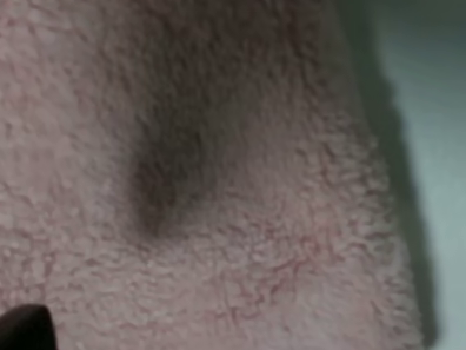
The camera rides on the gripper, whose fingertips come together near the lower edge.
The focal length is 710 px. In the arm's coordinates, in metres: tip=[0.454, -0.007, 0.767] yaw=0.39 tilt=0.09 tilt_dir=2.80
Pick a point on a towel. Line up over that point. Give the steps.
Towel: pixel (161, 170)
Where the gripper would land: (346, 286)
Gap right in the image ≈ -0.037 m
Gap up in the image ≈ 0.024 m
Image right, in the arm's axes = (cos(yaw), sin(yaw)) = (cos(0.39), sin(0.39)) = (0.925, 0.380)
Image up, in the arm's axes = (-sin(yaw), cos(yaw)) = (-0.380, 0.925)
Move = gap right × image right + gap up × image up = -0.037 × (0.925, 0.380) + 0.024 × (-0.380, 0.925) = (-0.043, 0.008) m
Goal = tip + move = (0.454, -0.007) + (-0.043, 0.008) = (0.411, 0.001) m
Distance to move = √((-0.043)² + 0.008²) = 0.044 m
Lined up already (within 0.02 m)? 0.044 ≥ 0.02, so no
